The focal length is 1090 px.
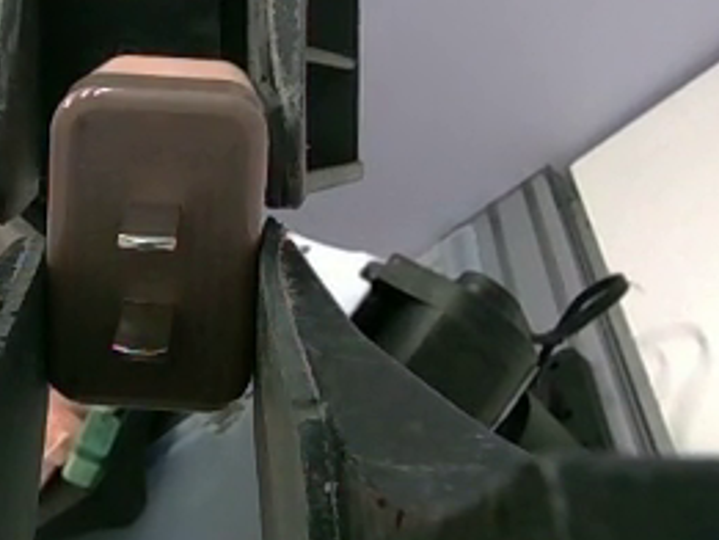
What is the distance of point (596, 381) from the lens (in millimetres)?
601

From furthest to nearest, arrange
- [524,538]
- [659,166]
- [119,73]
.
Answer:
[659,166] > [119,73] > [524,538]

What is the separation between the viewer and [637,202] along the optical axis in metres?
0.69

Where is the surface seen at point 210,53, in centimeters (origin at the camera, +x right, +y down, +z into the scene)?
(-3.1, -4.5, 22.0)

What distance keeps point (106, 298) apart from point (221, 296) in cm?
2.2

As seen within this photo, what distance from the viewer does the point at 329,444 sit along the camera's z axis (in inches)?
3.22

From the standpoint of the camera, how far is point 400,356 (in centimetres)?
46.2

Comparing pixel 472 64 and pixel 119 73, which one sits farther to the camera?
pixel 472 64

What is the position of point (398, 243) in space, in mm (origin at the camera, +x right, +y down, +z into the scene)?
(26, -20, 817)

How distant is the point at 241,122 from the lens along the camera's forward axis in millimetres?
129

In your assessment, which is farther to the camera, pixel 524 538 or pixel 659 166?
pixel 659 166

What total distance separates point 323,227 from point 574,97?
200 mm

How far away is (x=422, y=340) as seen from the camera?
18.19 inches

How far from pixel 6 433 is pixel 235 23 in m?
0.15

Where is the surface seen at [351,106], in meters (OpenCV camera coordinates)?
(-0.002, -0.034, 0.225)

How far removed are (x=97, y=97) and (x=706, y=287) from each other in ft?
1.68

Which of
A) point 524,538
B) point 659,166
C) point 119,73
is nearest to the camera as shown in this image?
point 524,538

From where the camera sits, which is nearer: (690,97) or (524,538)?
(524,538)

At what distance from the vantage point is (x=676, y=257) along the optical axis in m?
0.63

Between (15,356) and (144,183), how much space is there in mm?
33

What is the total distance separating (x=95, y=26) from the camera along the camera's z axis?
0.22 metres

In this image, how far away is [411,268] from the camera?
1.586 feet

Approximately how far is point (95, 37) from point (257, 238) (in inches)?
3.92
